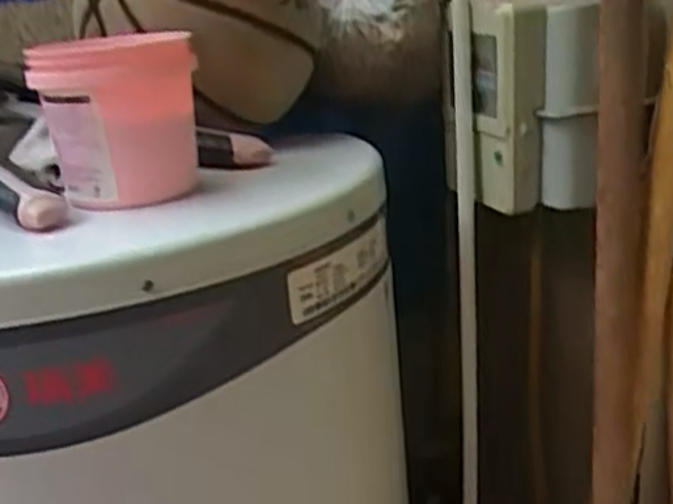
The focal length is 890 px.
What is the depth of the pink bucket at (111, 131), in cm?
63.1
